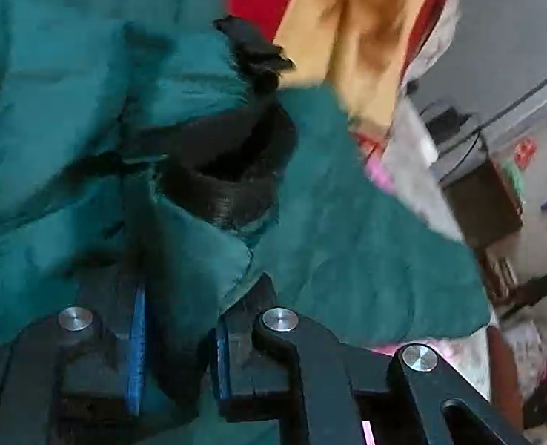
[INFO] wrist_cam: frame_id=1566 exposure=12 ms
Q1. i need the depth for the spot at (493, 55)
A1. 0.965 m

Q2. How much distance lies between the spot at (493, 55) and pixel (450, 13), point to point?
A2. 0.317 m

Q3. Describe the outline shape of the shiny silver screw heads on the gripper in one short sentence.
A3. The silver screw heads are round.

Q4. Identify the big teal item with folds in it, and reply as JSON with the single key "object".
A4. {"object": "cloth"}

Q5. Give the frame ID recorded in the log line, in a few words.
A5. Frame ID 1566

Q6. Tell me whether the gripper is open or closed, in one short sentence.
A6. The gripper looks mostly closed, with material bunched between its fingers.

